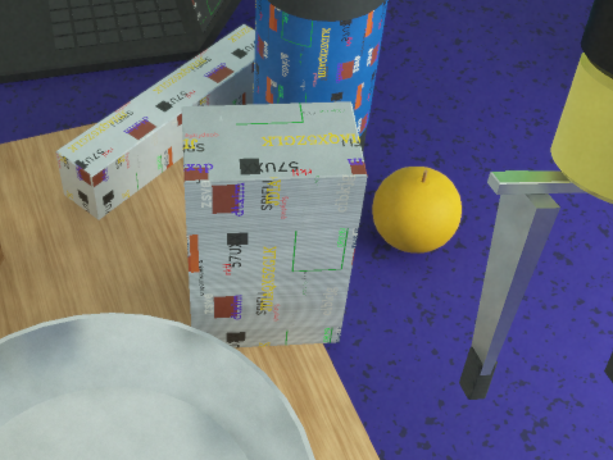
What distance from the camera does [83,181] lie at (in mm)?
630

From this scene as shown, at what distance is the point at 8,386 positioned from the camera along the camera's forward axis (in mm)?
535

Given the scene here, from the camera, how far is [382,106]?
75.7 cm

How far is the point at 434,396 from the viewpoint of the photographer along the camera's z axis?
0.58m

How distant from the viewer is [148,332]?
1.797 ft

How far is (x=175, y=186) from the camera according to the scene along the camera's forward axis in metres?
0.68

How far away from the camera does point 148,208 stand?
0.66 metres

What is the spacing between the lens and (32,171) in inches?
26.79

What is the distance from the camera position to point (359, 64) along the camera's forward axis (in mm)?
611
